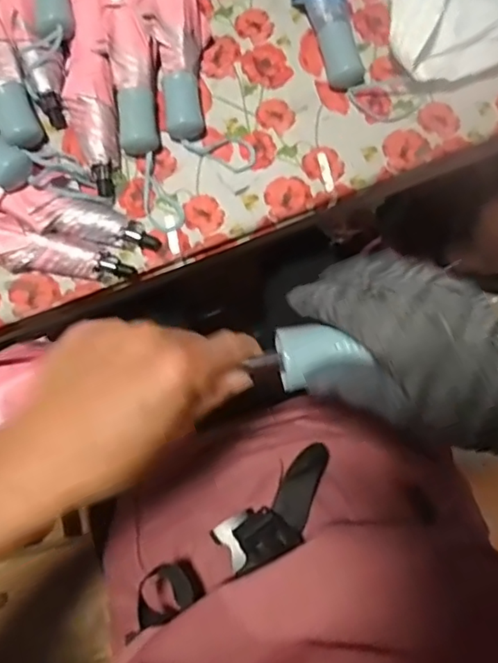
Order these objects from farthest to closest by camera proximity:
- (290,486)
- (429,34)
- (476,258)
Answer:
(476,258) > (429,34) > (290,486)

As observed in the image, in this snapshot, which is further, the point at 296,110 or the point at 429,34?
the point at 296,110

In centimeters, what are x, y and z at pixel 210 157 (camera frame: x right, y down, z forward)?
(-3.9, -18.3, 55.8)

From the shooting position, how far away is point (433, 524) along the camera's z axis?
43.1 cm

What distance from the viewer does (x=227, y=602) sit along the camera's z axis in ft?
1.19

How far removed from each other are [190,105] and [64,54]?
0.498ft

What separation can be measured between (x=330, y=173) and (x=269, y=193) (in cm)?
6.7

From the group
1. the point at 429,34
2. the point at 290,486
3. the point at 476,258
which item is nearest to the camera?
the point at 290,486

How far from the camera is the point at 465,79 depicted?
55.0 cm

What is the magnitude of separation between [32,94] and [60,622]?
1.842ft

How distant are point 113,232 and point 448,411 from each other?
356 mm

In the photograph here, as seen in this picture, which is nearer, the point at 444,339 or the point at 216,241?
the point at 444,339

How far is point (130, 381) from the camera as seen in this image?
11.37 inches

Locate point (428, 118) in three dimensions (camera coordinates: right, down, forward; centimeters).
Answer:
(19.1, -22.7, 55.9)

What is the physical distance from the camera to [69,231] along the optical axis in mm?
528

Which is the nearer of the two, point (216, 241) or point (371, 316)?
point (371, 316)

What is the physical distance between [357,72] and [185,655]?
50.7 cm

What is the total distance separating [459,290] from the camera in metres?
0.32

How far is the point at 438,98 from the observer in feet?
1.83

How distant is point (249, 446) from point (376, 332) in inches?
9.78

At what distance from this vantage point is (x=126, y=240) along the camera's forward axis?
21.46 inches

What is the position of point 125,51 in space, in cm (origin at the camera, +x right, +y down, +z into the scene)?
(-12.4, -28.3, 52.6)

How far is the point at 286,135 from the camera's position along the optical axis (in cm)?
56.0
